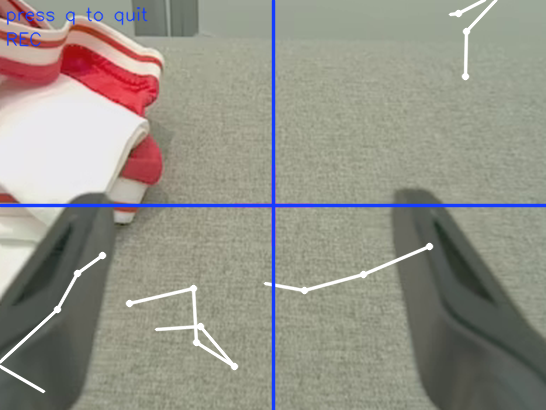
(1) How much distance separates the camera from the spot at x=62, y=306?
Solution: Roughly 8.3 centimeters
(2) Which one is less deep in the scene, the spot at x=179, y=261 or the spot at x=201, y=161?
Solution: The spot at x=179, y=261
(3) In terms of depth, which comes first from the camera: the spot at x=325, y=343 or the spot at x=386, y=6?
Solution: The spot at x=325, y=343
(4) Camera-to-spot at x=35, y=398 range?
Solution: Roughly 7.7 centimeters
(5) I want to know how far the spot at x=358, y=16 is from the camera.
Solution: Roughly 76.2 centimeters
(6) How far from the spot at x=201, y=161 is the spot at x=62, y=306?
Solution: Roughly 24.4 centimeters
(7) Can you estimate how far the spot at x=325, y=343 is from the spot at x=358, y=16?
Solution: Roughly 58.2 centimeters
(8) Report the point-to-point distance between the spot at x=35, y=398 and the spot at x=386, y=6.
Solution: Roughly 73.4 centimeters
